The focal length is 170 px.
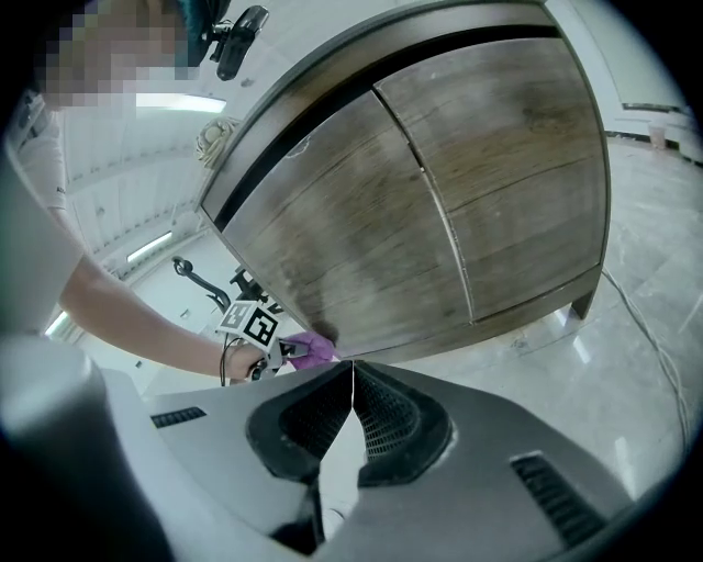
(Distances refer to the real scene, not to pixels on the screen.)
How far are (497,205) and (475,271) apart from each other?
116 mm

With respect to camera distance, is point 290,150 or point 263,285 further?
point 263,285

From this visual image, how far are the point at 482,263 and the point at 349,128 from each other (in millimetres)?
291

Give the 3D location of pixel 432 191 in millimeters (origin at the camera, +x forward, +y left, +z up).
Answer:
(200, -108, 124)

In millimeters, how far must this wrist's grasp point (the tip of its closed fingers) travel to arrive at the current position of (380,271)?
201

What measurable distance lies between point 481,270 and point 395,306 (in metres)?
0.174

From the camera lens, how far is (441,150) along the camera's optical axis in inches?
6.58

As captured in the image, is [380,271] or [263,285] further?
[263,285]

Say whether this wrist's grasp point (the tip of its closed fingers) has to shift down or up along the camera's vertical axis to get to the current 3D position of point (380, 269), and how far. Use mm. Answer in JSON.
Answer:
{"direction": "up", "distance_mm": 73}

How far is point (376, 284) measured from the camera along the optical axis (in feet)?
1.000

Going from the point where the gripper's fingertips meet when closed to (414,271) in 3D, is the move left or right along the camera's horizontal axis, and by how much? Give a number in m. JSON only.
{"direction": "right", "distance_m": 0.112}

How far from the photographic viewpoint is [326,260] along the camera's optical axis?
292 millimetres

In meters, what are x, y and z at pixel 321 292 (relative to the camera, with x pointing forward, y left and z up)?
(0.338, 0.066, -0.024)

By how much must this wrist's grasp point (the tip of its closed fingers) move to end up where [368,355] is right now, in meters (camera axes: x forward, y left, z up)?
(0.334, -0.049, -0.154)

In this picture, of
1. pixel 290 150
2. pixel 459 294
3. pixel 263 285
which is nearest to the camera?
pixel 290 150

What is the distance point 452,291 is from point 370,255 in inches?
6.61

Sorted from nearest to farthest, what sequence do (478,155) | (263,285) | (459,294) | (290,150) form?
(478,155), (290,150), (459,294), (263,285)

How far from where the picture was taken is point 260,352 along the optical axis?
253mm

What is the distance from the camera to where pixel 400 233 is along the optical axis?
24.3 centimetres

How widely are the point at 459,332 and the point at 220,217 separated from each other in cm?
57.8

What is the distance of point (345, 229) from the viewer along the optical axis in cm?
25.4

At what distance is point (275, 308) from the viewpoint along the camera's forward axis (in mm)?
1624

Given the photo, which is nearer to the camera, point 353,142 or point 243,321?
point 353,142

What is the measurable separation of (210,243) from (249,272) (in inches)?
215.64

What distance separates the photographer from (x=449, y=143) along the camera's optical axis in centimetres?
15.8

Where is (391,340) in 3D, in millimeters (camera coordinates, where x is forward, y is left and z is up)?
(390, -94, -147)

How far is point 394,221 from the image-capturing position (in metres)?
0.234
